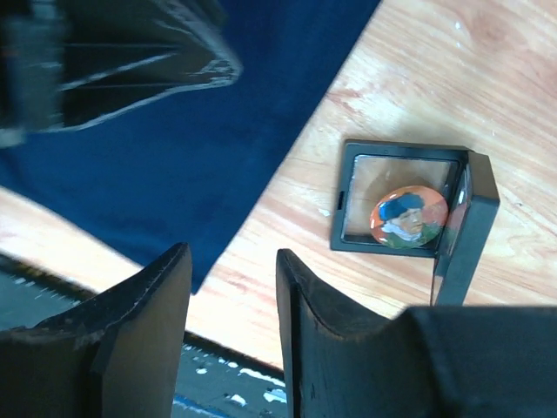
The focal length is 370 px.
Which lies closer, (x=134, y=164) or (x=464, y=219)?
(x=464, y=219)

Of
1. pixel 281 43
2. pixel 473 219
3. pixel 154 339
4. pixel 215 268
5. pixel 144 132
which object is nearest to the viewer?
pixel 154 339

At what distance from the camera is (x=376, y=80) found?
0.661 ft

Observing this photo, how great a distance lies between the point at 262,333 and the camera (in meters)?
0.284

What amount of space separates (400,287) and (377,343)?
23.6cm

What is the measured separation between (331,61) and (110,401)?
18.0 centimetres

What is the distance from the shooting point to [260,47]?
192mm

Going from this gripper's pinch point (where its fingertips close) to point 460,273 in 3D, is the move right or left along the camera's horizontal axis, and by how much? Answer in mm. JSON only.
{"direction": "right", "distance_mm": 96}

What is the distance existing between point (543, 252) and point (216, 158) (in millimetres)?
212

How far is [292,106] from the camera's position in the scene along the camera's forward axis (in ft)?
0.669

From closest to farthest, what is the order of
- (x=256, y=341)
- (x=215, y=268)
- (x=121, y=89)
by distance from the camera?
1. (x=121, y=89)
2. (x=215, y=268)
3. (x=256, y=341)

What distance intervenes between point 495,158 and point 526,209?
41mm

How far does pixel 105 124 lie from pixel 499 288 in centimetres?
27.2

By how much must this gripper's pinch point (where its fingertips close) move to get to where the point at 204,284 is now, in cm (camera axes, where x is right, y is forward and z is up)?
(-3.4, 11.6, -3.7)

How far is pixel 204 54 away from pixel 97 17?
0.042m

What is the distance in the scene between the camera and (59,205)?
234 millimetres

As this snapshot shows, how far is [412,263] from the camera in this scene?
25.3cm

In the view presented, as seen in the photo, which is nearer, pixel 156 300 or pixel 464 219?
pixel 156 300

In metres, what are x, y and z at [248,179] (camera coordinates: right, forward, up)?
(-0.018, 0.223, 0.017)

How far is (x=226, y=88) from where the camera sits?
0.200 metres

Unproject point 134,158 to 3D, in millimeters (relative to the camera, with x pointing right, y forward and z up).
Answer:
(-87, 219, 31)

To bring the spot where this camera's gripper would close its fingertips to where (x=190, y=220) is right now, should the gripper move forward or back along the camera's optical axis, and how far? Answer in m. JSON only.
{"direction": "forward", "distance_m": 0.089}

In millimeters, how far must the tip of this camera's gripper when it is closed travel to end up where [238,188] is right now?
83

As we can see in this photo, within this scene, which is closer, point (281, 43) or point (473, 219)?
point (473, 219)

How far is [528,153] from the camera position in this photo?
21.9cm

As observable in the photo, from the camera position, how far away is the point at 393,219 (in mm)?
220

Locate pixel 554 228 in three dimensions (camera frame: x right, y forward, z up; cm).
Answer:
(16.7, 23.9, -1.2)
